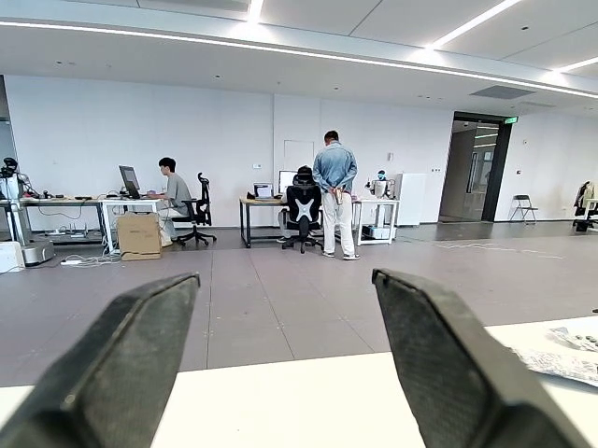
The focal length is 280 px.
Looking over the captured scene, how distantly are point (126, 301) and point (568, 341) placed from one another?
60.3 centimetres

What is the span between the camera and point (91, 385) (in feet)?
0.181

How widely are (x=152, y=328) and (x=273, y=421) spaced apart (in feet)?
0.922

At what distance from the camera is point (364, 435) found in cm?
28.7

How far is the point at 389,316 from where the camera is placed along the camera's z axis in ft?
0.288

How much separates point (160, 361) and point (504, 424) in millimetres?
75

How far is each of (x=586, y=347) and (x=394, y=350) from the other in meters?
0.528

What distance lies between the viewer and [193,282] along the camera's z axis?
9.5cm

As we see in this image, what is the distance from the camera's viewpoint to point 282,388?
1.107 ft

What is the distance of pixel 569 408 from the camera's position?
30.8 centimetres

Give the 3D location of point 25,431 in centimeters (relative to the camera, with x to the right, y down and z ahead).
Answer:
(-4.6, 3.1, 4.7)

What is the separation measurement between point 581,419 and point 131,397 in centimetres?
43.7

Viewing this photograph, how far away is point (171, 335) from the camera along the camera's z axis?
0.258 ft

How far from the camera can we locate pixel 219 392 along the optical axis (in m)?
0.332

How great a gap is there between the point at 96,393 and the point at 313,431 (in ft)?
0.943

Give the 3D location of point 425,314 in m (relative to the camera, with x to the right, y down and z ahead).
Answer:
(0.032, 0.016, 0.068)

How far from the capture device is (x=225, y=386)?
339 mm

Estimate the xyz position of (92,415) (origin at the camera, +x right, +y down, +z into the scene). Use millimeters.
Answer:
(-39, 32, 54)
